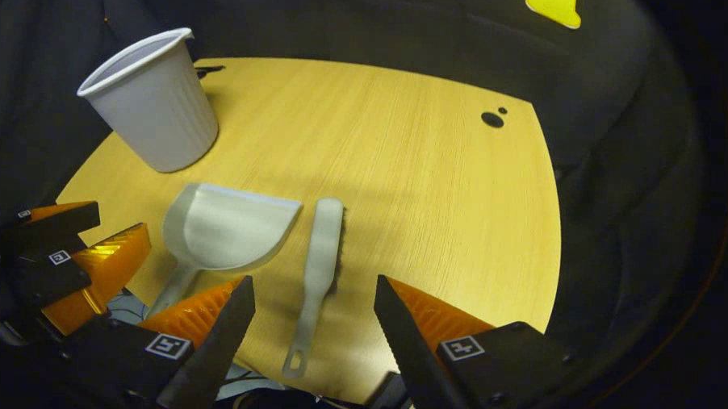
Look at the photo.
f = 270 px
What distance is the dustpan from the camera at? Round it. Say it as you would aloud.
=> Thirty-five centimetres
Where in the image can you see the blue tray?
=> No blue tray in view
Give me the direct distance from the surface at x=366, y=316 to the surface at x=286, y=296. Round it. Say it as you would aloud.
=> Eleven centimetres
